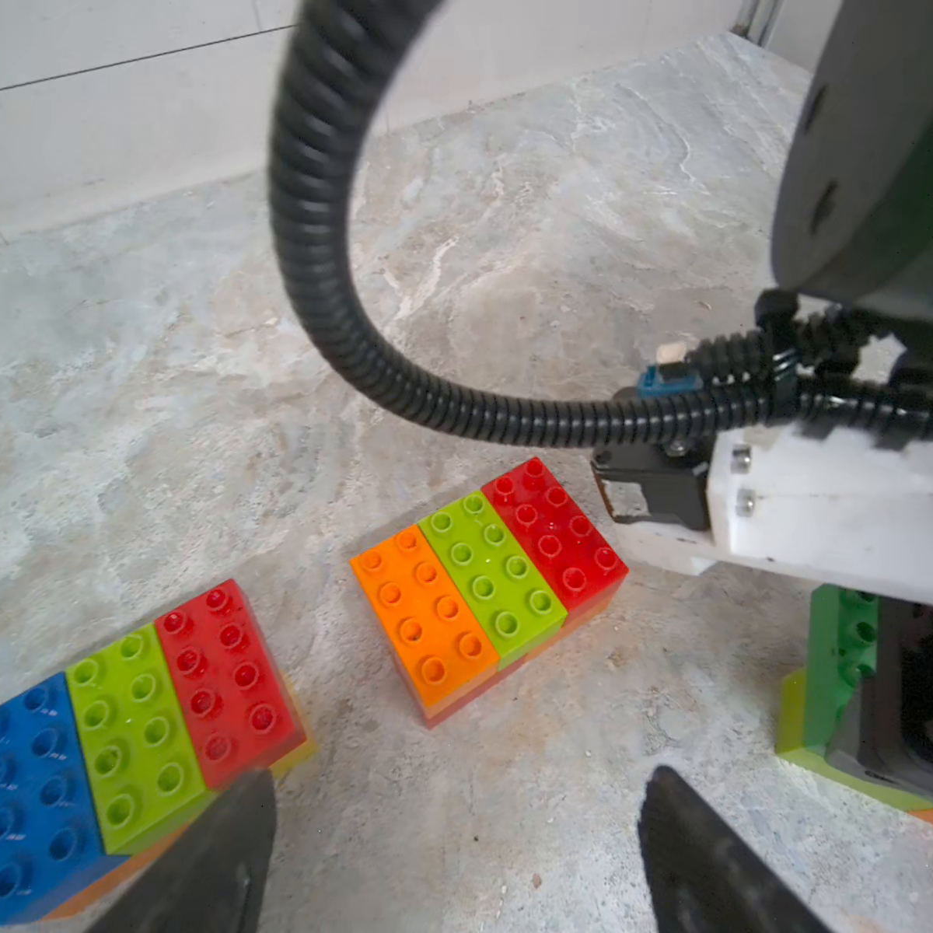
Is the gap between the fingertips and the lego block at pixel (149,791) smaller than 6 cm? No
